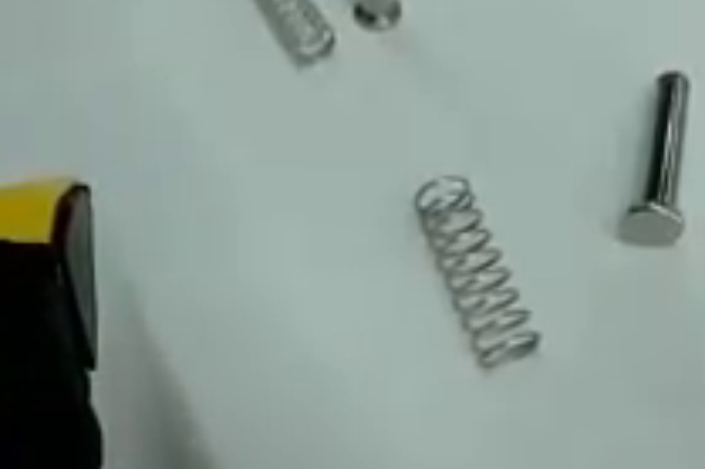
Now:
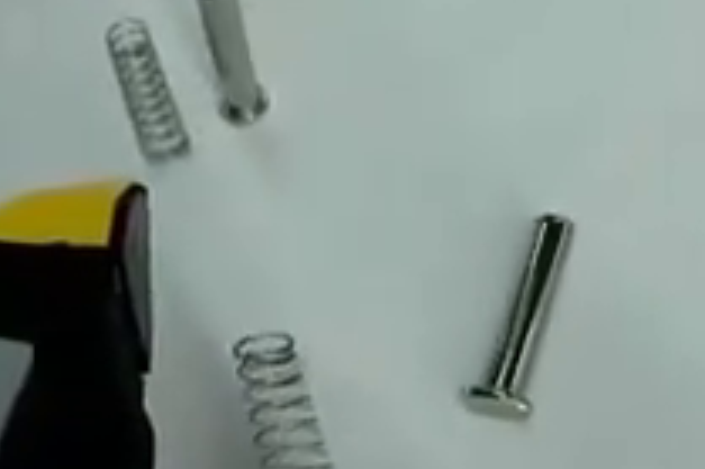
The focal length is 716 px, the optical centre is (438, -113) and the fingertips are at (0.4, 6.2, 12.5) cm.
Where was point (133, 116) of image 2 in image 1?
[274, 30]
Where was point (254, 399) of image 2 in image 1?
[439, 241]
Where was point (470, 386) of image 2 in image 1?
[628, 208]
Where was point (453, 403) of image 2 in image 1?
[607, 235]
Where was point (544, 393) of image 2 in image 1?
[689, 213]
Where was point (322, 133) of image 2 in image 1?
[449, 36]
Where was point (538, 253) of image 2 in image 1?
[666, 101]
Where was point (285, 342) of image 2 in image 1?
[463, 186]
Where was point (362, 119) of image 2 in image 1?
[487, 18]
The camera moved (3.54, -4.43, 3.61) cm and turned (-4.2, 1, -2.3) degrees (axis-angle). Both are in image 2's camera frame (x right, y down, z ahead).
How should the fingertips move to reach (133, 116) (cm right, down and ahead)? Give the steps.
In image 1: (274, 30)
Lens distortion: too large to triangulate
Estimated depth ≈ 20.5 cm
Right of the camera ≈ -9.7 cm
Down from the camera ≈ 7.3 cm
Offset = (right, down, depth) − fingertips = (-9.7, 7.3, 20.5) − (0.4, 6.2, 12.5) = (-10.1, 1.1, 8.0) cm
Would the fingertips close on that exact spot? no
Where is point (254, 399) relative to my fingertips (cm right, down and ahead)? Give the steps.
In image 1: (439, 241)
Lens distortion: too large to triangulate
Estimated depth ≈ 13.7 cm
Right of the camera ≈ -4.5 cm
Down from the camera ≈ 12.5 cm
Offset = (right, down, depth) − fingertips = (-4.5, 12.5, 13.7) − (0.4, 6.2, 12.5) = (-4.9, 6.3, 1.2) cm
Would the fingertips close on that exact spot? no
